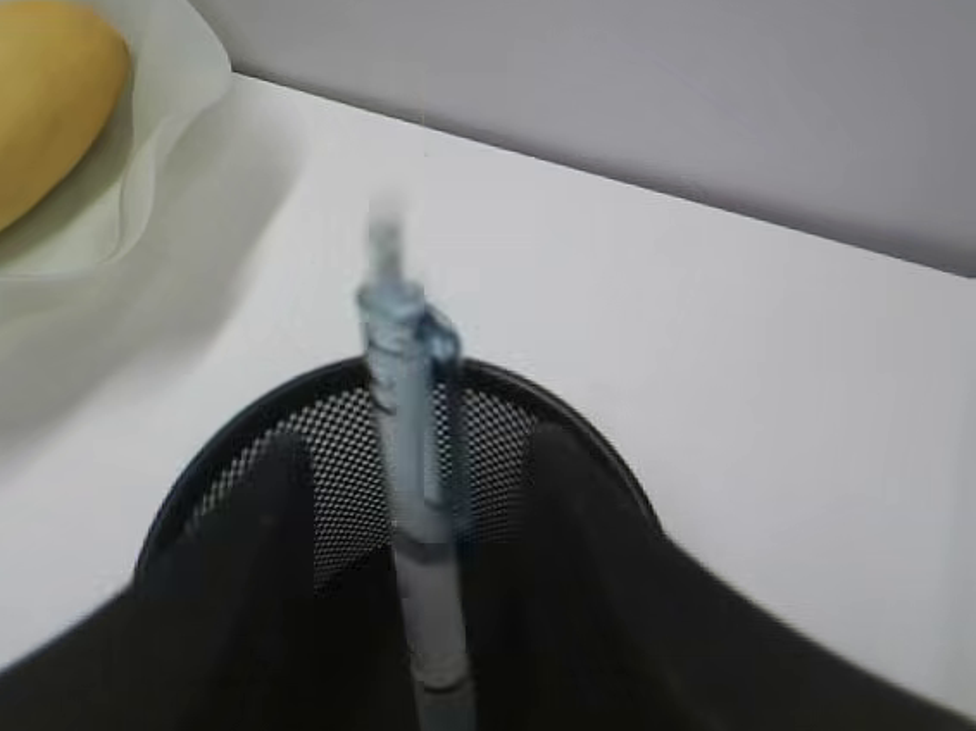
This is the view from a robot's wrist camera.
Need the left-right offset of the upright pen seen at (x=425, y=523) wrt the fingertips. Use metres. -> 0.001 metres right.
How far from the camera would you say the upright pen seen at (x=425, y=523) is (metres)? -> 0.131 metres.
